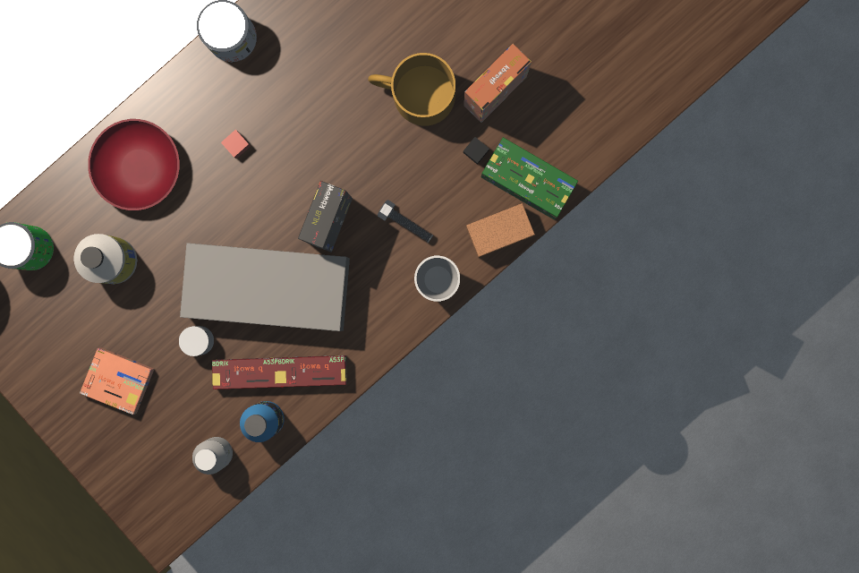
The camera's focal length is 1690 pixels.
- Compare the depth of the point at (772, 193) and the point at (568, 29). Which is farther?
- the point at (772, 193)
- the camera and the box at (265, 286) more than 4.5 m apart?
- no
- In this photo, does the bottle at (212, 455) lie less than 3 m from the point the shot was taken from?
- yes
